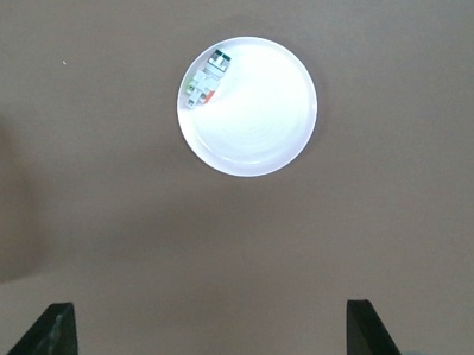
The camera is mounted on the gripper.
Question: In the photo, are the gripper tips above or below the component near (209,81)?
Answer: below

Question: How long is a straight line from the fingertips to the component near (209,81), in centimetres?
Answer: 44.7 cm

